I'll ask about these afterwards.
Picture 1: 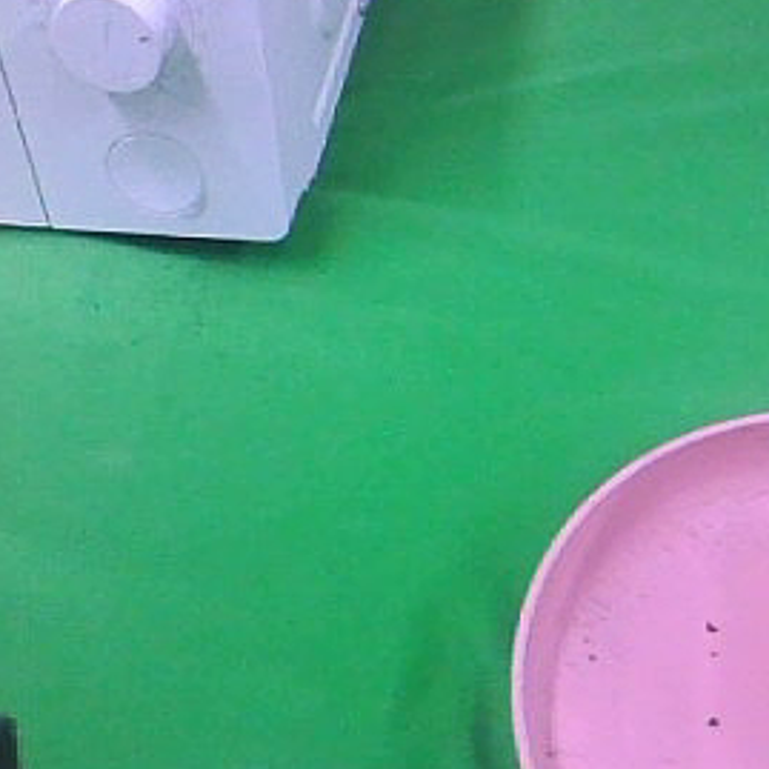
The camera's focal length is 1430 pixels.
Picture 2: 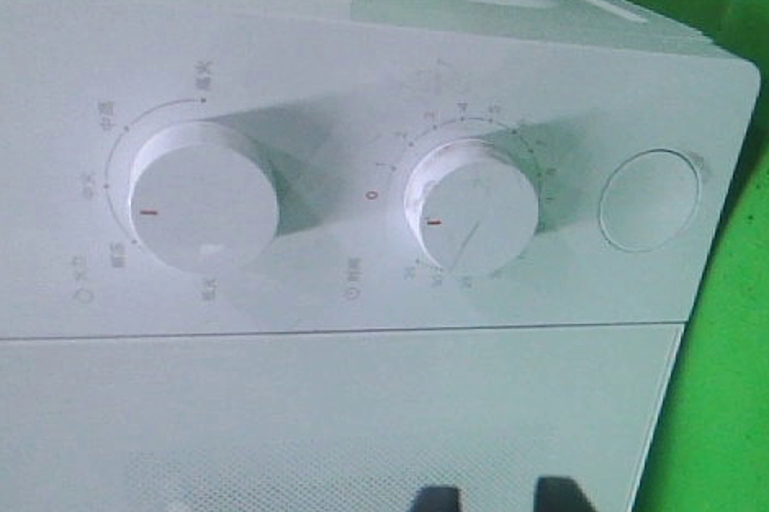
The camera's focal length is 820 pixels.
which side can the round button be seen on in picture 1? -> left
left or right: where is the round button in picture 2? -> right
